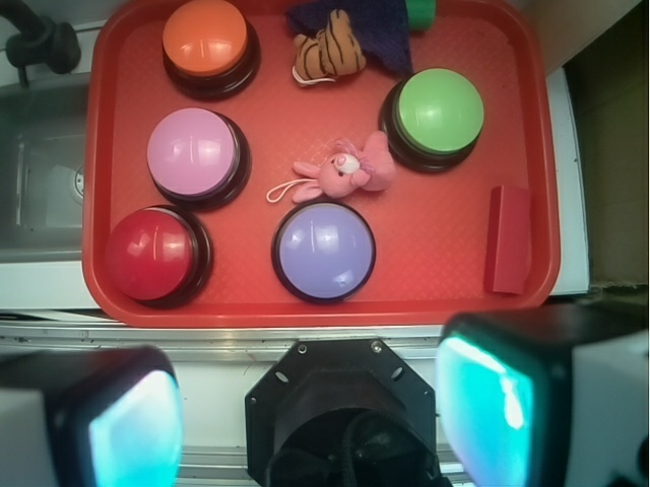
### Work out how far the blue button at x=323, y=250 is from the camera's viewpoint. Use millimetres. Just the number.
257

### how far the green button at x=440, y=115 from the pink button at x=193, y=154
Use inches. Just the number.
7.8

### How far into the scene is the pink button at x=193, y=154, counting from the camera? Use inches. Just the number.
10.4

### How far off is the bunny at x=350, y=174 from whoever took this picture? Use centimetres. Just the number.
26.1

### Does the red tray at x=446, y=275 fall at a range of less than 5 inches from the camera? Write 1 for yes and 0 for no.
0

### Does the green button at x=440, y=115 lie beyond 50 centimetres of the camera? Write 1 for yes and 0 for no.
0

